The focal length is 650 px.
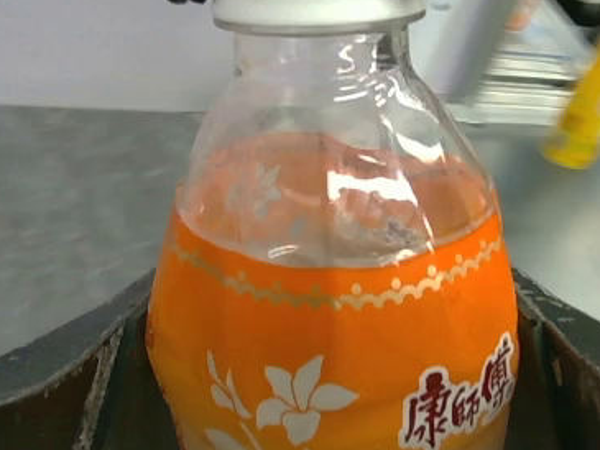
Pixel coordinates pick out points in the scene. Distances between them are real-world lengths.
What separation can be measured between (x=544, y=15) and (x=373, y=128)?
1.18m

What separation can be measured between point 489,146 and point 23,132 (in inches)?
22.28

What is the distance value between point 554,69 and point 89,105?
0.70 meters

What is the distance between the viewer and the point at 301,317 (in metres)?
0.08

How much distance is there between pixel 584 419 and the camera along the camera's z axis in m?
0.08

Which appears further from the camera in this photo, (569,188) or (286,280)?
(569,188)

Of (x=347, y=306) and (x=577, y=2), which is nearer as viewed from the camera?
(x=347, y=306)

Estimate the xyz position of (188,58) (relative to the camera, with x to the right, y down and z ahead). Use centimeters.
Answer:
(-13.6, -20.5, 78.7)

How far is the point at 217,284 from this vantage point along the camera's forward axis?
0.284 feet

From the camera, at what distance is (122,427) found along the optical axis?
0.09 metres

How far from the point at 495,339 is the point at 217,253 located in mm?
40

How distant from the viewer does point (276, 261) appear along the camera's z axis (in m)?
0.08

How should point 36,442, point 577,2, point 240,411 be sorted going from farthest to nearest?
point 577,2 > point 240,411 > point 36,442

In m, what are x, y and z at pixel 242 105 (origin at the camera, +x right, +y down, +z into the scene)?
(-0.008, -0.017, 0.092)

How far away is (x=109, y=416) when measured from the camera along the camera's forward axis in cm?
8.7

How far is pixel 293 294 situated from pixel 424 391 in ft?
0.07

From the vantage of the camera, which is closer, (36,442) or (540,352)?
(36,442)

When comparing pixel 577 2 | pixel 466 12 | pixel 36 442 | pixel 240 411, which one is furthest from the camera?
pixel 577 2

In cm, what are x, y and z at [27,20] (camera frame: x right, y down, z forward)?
(-30.5, -23.0, 72.3)

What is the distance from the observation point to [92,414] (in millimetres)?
82

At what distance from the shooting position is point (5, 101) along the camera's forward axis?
2.481ft

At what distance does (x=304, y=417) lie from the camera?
0.277 ft

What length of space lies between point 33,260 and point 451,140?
0.58 meters
